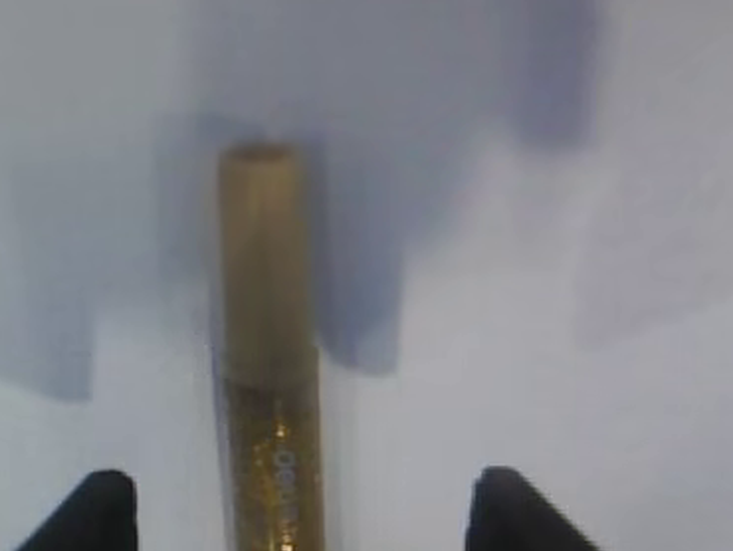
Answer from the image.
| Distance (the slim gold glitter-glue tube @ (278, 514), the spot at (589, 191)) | 3 inches |
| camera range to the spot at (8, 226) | 5 inches |
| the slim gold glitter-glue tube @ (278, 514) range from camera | 6 inches |
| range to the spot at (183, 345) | 6 inches |
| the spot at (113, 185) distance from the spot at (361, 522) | 3 inches |
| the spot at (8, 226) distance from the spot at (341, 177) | 2 inches |
